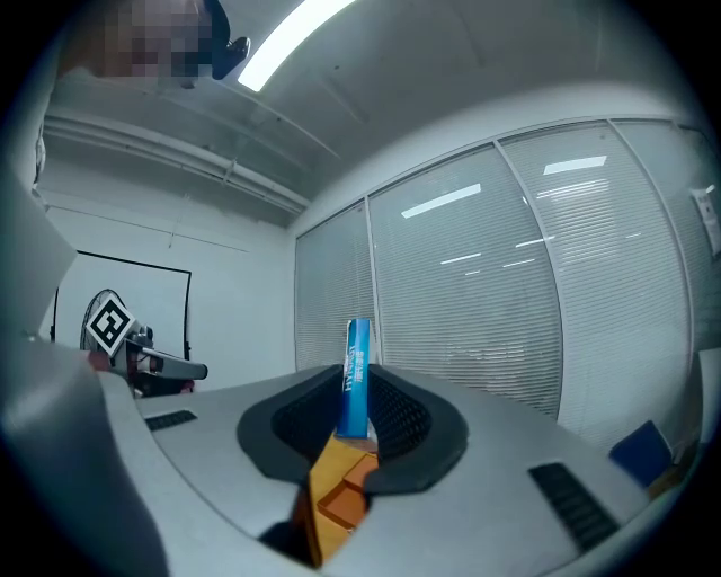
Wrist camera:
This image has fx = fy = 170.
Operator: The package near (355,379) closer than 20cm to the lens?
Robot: Yes
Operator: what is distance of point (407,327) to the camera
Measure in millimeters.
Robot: 1097mm
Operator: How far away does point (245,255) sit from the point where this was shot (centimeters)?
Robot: 177cm
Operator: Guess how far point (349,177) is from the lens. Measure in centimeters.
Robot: 164cm
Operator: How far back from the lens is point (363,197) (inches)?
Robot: 58in
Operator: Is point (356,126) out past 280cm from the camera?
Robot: No
